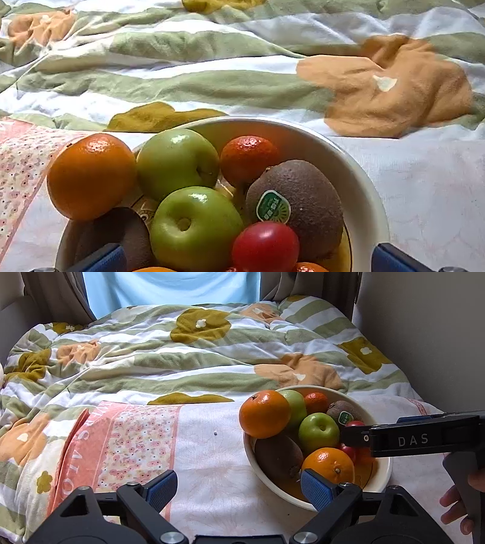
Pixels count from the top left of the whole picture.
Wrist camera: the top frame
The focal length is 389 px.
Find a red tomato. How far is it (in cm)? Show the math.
Position in the image: (265, 252)
Edge pixels: (231, 252), (299, 252)
Size in pixels = 299 - 231 = 68 px
Physical size ≈ 3.3 cm
Distance = focal length × physical size / size in pixels = 389 × 3.3 / 68 = 18.9 cm
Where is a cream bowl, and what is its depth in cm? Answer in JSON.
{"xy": [370, 195], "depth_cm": 21.1}
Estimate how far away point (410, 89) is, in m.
0.54
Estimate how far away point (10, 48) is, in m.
0.92
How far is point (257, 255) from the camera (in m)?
0.18
